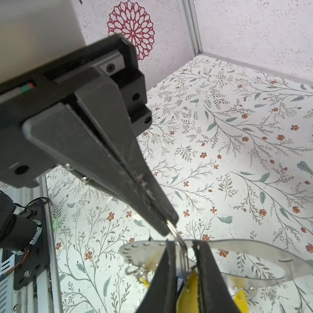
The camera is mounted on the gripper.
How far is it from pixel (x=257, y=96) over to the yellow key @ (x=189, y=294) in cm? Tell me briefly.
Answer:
49.8cm
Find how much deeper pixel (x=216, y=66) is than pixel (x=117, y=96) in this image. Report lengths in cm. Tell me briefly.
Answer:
51.0cm behind.
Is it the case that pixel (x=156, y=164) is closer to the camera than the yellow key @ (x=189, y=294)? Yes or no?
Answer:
no
